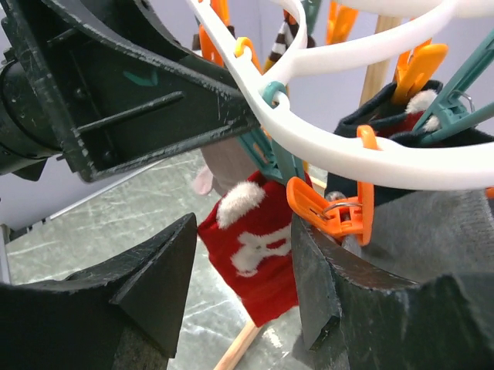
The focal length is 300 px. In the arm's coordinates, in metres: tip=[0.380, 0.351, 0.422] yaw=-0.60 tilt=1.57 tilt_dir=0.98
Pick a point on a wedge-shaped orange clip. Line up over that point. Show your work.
Wedge-shaped orange clip: at (415, 69)
Going straight down, the gripper lands at: (272, 365)
Error right in the image ≈ 0.092 m
Error up in the image ≈ 0.064 m
Image right, in the arm's axes = (cos(yaw), sin(yaw)) = (cos(-0.60), sin(-0.60)) = (0.825, -0.565)
Image up, in the arm's axes = (-sin(yaw), cos(yaw)) = (0.565, 0.825)
Move = error right · image right + error up · image up = 0.092 · (0.825, -0.565) + 0.064 · (0.565, 0.825) = (0.112, 0.001) m
New position = tip + move = (0.380, 0.351) + (0.112, 0.001) = (0.492, 0.352) m
Distance to move = √(0.112² + 0.001²) = 0.112 m
Lined up already (within 0.02 m)? 0.112 ≥ 0.02, so no
